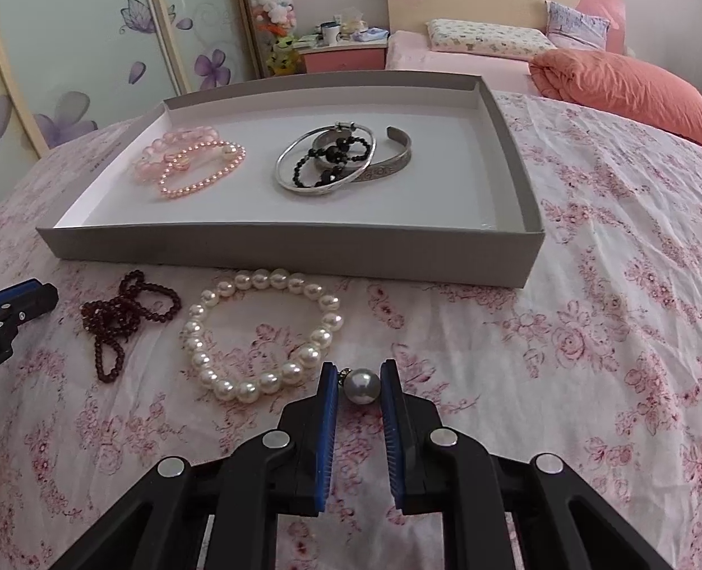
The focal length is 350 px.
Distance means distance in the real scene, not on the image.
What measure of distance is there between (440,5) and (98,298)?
2101mm

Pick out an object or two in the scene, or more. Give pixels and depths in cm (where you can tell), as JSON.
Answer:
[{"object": "grey pearl pendant", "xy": [363, 385], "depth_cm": 11.8}, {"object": "white pearl bracelet", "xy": [262, 334]}, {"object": "grey tray", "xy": [293, 253], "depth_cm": 14.9}]

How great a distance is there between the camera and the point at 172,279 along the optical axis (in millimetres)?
172

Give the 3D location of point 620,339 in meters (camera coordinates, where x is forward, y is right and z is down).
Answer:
(0.122, 0.123, 0.025)

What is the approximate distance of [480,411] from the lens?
115 millimetres

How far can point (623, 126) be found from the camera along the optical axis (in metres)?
0.253

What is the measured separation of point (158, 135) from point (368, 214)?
271 millimetres

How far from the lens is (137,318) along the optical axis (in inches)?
6.07

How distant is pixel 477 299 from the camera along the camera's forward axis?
5.72 inches

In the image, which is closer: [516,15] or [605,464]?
[605,464]

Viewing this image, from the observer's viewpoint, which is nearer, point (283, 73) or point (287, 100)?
point (287, 100)

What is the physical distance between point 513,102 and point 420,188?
0.193 meters

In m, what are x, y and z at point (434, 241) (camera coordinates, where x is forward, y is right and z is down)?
(0.130, 0.032, -0.017)

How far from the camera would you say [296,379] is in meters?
0.127

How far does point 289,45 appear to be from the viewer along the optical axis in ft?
5.325

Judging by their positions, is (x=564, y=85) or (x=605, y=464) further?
(x=564, y=85)

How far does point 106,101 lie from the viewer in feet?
2.885

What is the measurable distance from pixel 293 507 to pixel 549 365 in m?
0.111
